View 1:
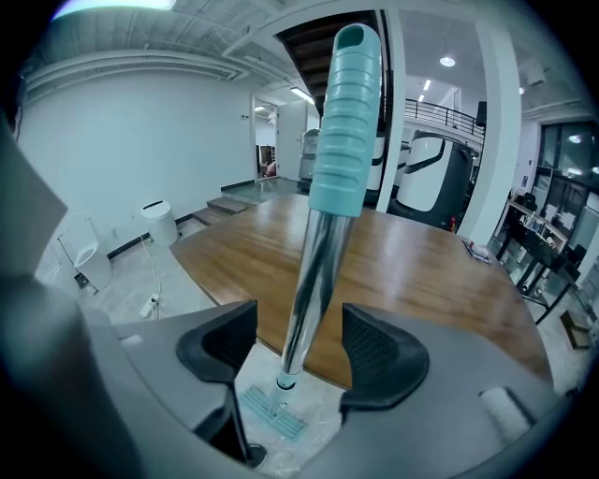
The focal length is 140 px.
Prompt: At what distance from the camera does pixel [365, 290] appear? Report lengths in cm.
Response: 22

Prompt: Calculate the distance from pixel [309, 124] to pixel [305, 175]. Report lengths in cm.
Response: 164

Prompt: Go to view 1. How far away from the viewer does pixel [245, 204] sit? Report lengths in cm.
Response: 214

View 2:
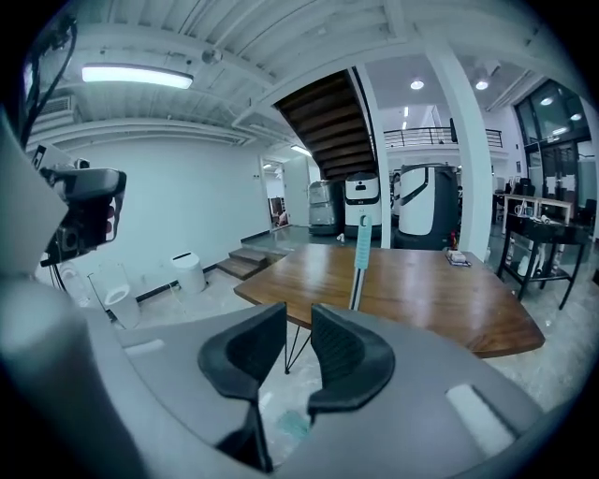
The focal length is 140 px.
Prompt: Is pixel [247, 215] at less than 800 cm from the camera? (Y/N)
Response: Y.

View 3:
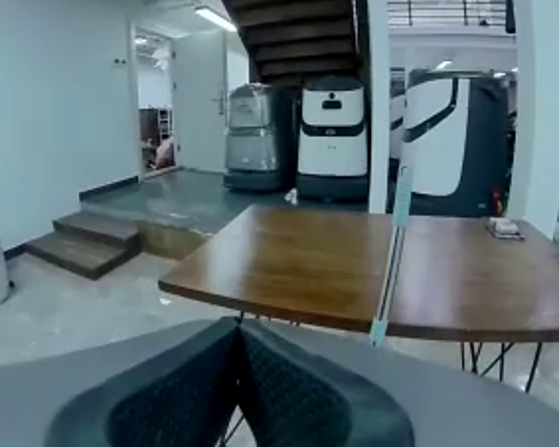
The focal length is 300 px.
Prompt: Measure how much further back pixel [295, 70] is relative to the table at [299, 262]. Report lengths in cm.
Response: 257

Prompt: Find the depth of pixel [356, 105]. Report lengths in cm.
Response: 235

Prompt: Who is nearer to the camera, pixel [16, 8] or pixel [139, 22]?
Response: pixel [16, 8]

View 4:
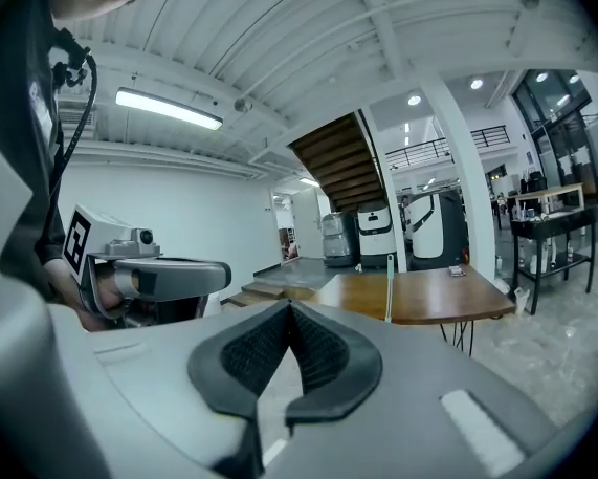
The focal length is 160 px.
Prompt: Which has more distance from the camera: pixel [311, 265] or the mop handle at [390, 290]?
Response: pixel [311, 265]

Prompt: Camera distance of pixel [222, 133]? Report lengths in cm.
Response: 194

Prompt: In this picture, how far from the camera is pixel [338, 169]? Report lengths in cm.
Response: 289

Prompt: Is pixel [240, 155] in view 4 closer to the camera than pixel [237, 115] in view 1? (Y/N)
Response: N.

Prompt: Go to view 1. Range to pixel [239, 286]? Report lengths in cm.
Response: 22

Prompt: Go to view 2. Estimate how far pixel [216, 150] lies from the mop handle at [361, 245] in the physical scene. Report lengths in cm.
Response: 328

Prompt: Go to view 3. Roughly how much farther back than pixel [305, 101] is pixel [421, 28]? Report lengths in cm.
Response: 316

